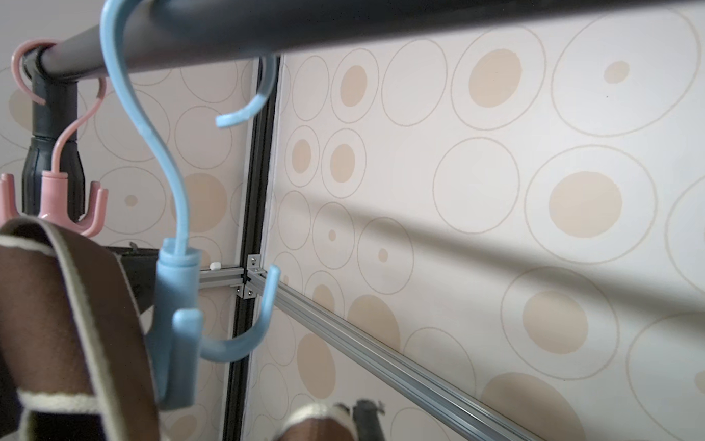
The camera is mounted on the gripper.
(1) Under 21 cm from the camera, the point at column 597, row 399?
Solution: No
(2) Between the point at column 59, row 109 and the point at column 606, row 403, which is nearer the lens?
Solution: The point at column 59, row 109
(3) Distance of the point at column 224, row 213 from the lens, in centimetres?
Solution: 67.4 cm
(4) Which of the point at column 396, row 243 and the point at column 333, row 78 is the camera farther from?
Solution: The point at column 333, row 78
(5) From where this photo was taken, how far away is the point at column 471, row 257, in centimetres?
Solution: 39.9 cm
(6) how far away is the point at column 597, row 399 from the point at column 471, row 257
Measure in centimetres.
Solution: 16.8 cm
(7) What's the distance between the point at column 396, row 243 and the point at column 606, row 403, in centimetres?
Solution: 26.8 cm
